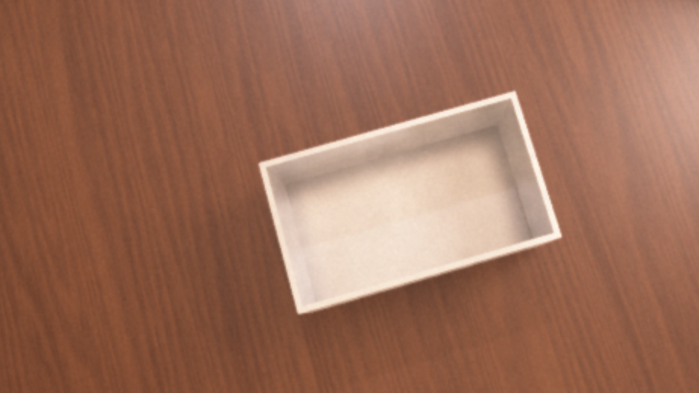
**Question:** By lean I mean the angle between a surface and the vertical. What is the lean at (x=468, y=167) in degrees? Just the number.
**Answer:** 90

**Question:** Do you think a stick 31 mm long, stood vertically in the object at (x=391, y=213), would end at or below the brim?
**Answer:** Yes.

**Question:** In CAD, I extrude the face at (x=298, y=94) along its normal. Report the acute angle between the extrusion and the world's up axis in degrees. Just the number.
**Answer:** 0

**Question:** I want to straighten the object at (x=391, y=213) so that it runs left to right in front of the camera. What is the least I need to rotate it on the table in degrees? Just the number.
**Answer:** 15

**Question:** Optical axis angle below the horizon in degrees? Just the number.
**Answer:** 82

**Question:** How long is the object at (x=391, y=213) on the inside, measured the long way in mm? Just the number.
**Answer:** 135

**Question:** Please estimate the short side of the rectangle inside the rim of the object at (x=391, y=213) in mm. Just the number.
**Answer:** 75

